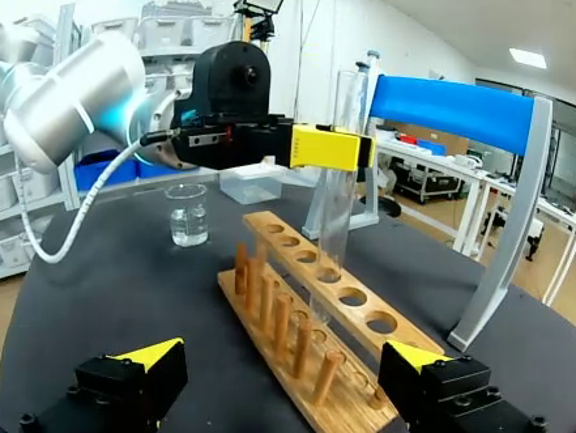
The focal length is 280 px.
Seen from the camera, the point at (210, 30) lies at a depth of 147.9 centimetres.
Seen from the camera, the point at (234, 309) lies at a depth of 27.4 centimetres.
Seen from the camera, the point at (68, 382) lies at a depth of 15.8 centimetres.
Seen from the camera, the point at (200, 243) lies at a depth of 41.2 centimetres.
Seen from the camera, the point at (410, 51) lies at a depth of 314.9 centimetres.
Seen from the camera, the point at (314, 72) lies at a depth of 255.7 centimetres.
